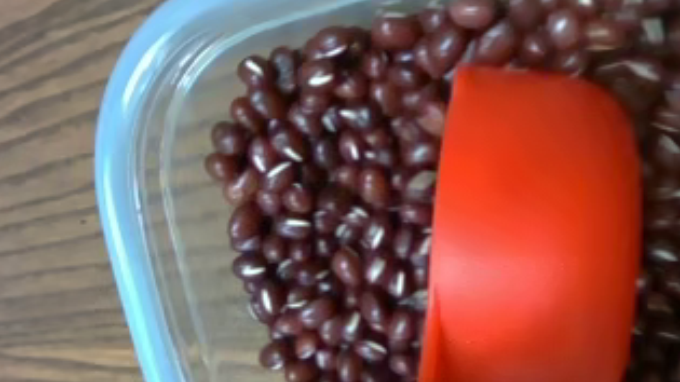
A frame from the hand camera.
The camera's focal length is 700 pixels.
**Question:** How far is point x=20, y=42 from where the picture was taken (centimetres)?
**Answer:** 24.1 cm

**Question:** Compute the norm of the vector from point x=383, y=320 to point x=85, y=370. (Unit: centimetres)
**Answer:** 15.9 cm

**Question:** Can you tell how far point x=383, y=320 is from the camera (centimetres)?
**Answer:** 14.2 cm

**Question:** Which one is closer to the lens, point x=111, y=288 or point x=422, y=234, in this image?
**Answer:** Point x=422, y=234

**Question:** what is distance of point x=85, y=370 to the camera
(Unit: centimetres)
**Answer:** 26.1 cm

